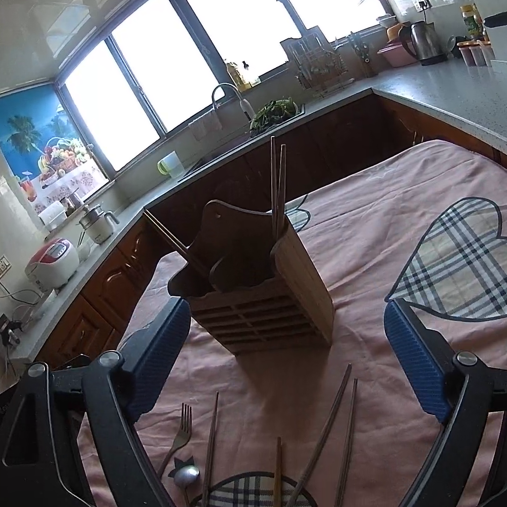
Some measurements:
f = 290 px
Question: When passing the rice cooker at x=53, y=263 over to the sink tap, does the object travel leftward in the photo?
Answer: no

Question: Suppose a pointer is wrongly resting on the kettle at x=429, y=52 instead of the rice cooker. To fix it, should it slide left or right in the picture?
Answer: left

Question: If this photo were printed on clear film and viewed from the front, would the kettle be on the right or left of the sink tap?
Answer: right

